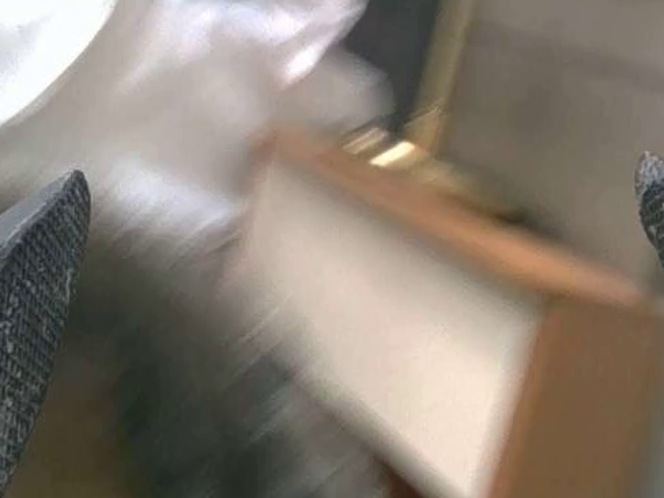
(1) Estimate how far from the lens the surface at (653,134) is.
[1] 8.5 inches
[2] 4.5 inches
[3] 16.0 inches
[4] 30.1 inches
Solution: [4] 30.1 inches
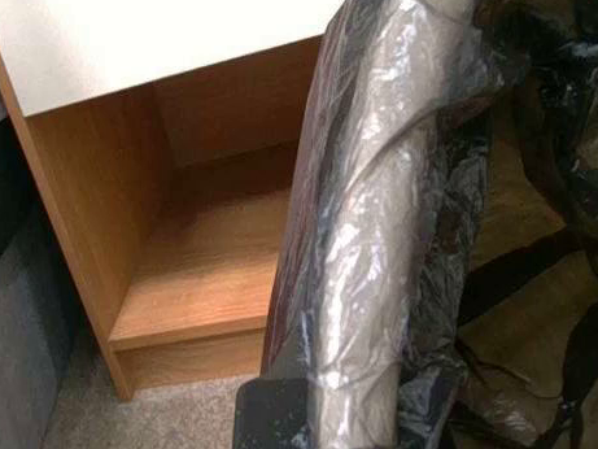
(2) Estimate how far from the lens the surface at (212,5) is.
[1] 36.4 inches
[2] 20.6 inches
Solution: [2] 20.6 inches
